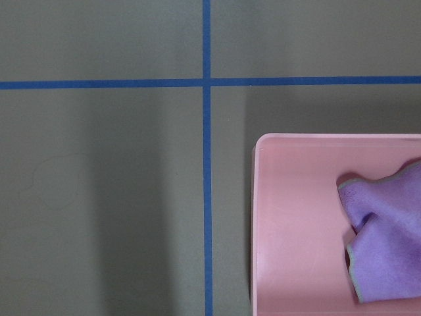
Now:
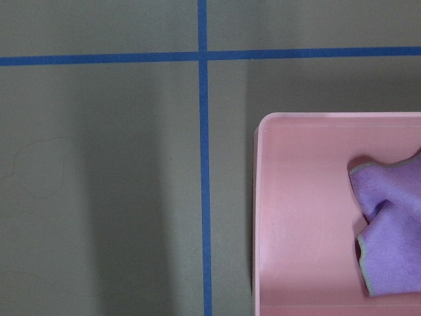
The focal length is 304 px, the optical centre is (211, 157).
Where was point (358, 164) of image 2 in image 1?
[346, 179]
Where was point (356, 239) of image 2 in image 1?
[345, 248]
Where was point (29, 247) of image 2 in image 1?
[43, 255]
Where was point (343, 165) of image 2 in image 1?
[332, 181]
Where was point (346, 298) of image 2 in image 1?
[337, 305]
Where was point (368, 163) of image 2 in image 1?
[355, 179]
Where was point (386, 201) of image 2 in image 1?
[372, 214]
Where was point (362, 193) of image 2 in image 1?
[349, 206]
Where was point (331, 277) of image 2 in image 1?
[323, 285]
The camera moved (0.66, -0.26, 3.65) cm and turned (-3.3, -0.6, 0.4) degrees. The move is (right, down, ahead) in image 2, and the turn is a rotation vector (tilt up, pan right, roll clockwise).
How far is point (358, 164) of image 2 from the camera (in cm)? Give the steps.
Same point in image 1: (346, 179)
Lens distortion: small
Without the rotation = (346, 179) rotated by (3.3, 0.6, -0.4) degrees = (350, 161)
Disparity in x = 350 - 358 = -8 px, too small to triangulate
Depth ≈ 35.4 cm
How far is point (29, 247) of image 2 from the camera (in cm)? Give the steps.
Same point in image 1: (43, 255)
Lens distortion: small
Without the rotation = (43, 255) rotated by (3.3, 0.6, -0.4) degrees = (50, 237)
Disparity in x = 50 - 29 = 21 px
Pixels from centre = 50 - 211 = -161 px
Depth = (focal length * move right - pixels from centre * move ahead) / disparity = (304 * 0.66 - (-161) * 3.65) / 21 = (200.64 - (-587.65)) / 21 = 788.29 / 21 = 37.5 cm
